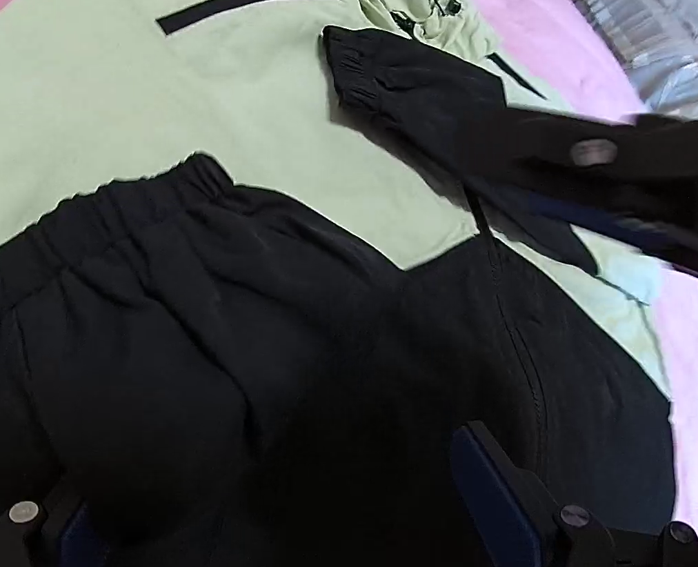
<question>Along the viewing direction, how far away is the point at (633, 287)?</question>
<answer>Close to 35.0 cm.</answer>
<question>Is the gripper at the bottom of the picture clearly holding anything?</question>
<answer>Nothing that can be clearly seen</answer>
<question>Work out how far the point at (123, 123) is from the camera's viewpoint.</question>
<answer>Roughly 17.2 cm.</answer>
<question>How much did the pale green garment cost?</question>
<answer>I can't tell its price from the photo.</answer>
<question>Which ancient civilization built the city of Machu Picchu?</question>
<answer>Machu Picchu was built by the Inca civilization.</answer>
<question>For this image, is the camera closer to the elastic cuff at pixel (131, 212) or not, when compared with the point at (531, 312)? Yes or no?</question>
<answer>Yes</answer>
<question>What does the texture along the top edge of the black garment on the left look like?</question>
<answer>It is gathered into small puckers, like an elastic band.</answer>
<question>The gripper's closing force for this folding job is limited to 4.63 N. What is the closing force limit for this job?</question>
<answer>The closing force is limited to 4.63 N.</answer>
